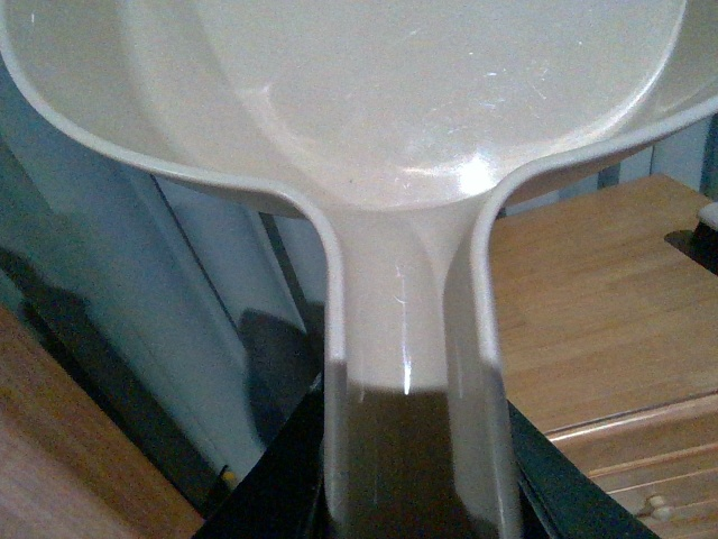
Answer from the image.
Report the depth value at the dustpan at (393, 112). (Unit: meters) Estimated at 0.158 meters.
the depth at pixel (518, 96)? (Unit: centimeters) Close to 15.2 centimeters.
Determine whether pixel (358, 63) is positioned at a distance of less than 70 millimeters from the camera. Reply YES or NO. NO
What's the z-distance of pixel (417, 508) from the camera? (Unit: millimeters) The camera is 78 millimeters from pixel (417, 508).
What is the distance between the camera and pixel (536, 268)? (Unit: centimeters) I'd say 60.5 centimeters.
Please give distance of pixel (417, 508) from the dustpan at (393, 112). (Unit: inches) About 5.0 inches.
